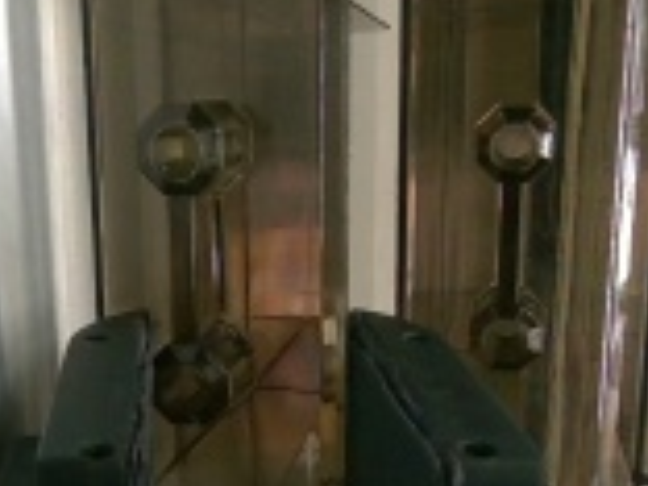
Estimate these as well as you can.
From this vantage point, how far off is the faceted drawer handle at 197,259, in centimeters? 9.6 cm
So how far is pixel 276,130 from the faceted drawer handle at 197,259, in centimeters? 1.6 cm
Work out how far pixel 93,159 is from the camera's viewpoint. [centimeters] 9.7 cm
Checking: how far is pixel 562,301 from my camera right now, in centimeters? 13.0 cm
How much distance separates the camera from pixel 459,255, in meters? 0.128 m
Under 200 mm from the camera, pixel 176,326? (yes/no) yes
